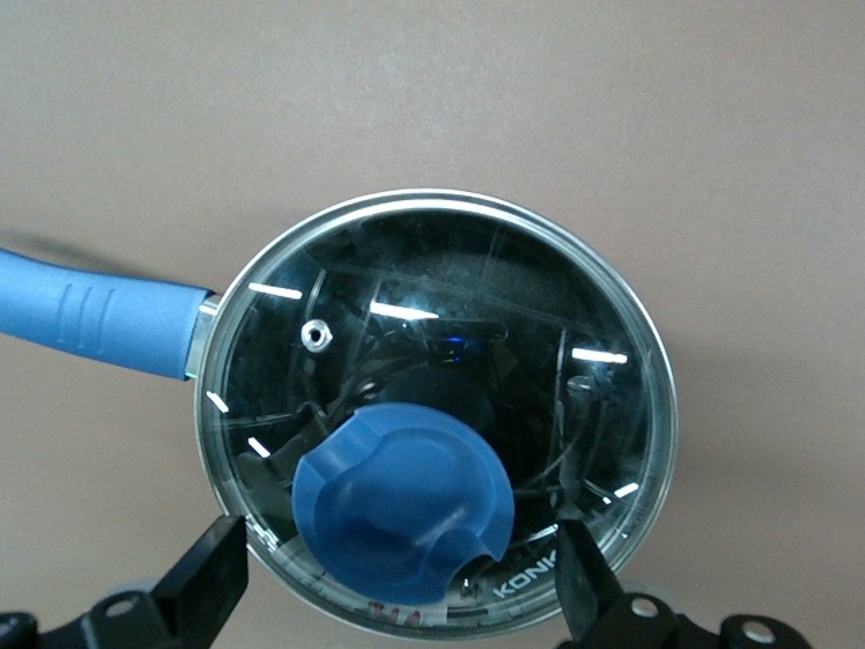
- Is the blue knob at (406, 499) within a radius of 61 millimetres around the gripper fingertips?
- yes
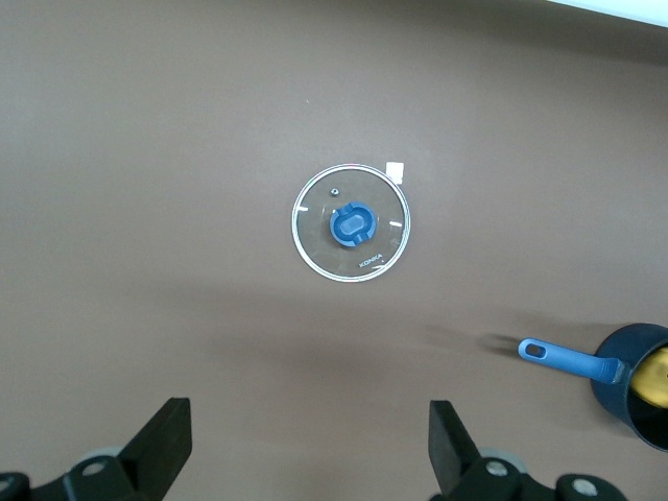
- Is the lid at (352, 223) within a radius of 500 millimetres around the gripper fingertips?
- yes
